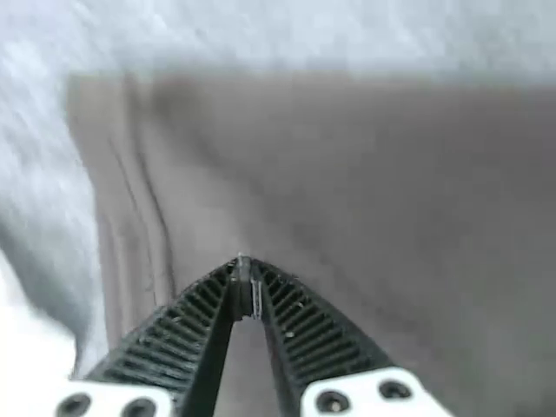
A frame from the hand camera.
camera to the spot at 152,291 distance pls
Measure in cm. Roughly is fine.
14 centimetres
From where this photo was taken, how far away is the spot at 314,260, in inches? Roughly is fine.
5 inches
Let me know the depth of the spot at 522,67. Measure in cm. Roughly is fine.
12 centimetres
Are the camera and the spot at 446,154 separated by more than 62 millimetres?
yep
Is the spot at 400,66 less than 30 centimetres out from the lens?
yep
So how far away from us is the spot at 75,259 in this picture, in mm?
142 millimetres
